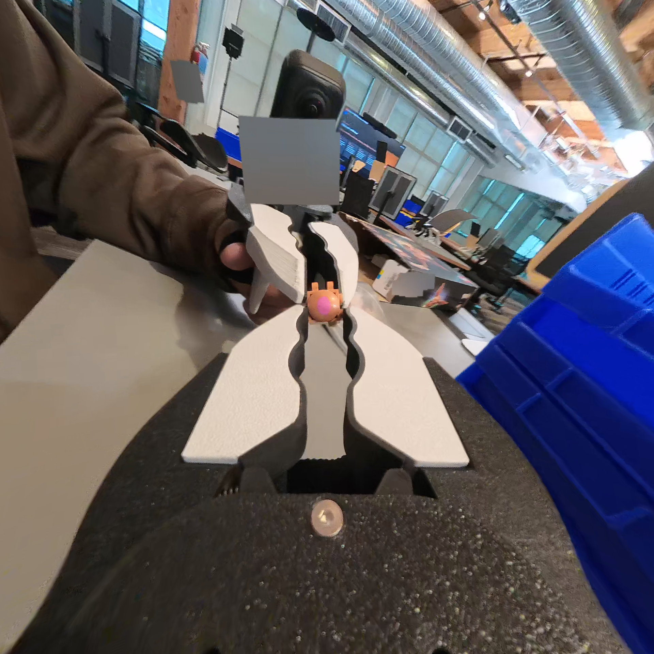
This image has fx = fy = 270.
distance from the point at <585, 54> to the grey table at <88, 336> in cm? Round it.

approx. 410 cm

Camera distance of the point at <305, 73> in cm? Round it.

approx. 17 cm

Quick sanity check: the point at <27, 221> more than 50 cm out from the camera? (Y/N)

N

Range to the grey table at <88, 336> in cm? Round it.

approx. 19 cm

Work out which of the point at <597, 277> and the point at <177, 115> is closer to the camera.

the point at <597, 277>

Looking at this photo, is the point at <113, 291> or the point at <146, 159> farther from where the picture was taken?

the point at <146, 159>

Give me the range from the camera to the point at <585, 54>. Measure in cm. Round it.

approx. 243 cm

